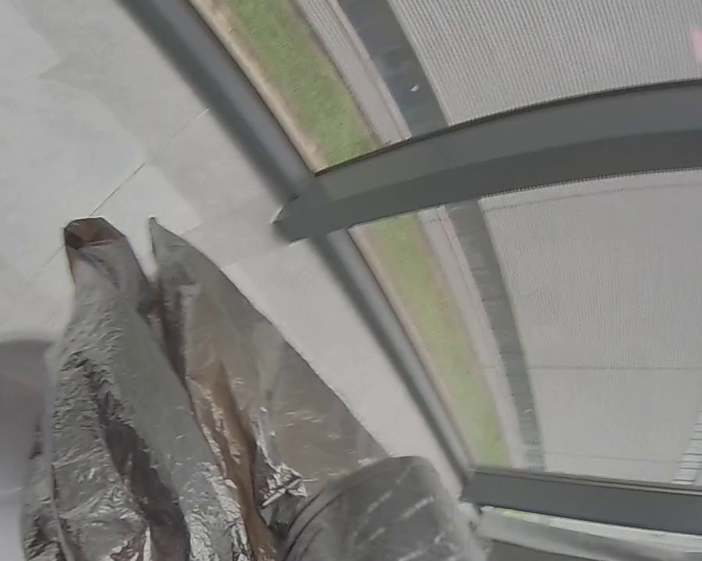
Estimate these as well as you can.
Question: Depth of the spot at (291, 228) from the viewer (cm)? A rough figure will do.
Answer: The camera is 88 cm from the spot at (291, 228).

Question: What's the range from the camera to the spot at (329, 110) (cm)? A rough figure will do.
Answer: It's 82 cm away.

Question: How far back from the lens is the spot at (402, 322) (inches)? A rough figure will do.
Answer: It's roughly 46 in from the lens.

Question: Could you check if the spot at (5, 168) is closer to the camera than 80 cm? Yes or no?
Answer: Yes

